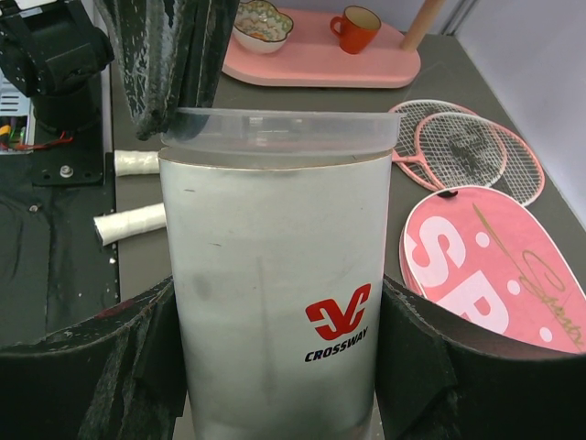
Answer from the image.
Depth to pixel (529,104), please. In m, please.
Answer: 0.693
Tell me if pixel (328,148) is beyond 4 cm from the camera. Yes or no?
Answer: Yes
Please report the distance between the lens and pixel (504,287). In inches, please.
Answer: 18.1
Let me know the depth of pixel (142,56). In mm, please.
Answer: 66
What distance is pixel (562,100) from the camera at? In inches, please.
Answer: 25.1
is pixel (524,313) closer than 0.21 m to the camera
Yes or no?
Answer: No
